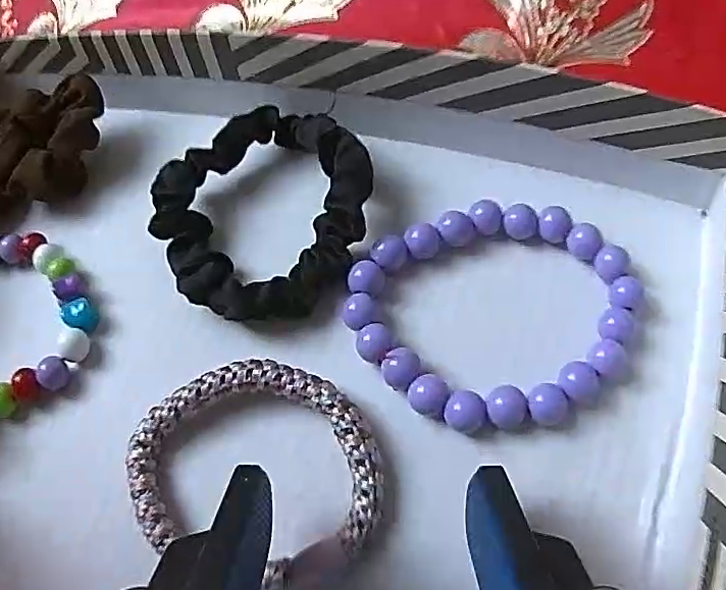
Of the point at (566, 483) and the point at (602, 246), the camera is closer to the point at (566, 483).
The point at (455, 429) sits 0.139 meters from the camera.
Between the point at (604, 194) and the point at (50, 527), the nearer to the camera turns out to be the point at (50, 527).
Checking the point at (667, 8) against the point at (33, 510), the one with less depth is the point at (33, 510).
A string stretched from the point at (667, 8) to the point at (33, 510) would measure 0.256 meters.
